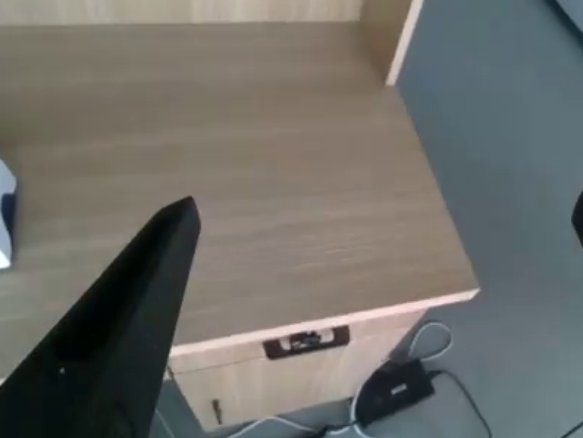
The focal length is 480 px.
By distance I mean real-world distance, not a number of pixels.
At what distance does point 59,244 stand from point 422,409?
96.6 centimetres

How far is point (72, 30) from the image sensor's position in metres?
0.594

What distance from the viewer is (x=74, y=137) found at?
52.5 centimetres

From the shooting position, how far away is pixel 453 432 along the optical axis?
111.4cm

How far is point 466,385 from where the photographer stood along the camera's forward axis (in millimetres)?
1167

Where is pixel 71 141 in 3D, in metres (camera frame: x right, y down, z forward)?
(-0.227, -0.080, 0.523)

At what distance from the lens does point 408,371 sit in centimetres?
115.8

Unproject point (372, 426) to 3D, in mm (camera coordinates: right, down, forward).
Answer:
(192, 497, 1102)

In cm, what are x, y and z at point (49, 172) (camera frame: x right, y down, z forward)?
(-24.0, -4.6, 50.2)

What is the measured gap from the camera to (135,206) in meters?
0.495

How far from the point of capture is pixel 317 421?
1.099 m

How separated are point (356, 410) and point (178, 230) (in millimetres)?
1117

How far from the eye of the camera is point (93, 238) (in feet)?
1.551

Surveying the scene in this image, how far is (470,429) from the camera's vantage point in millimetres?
1121
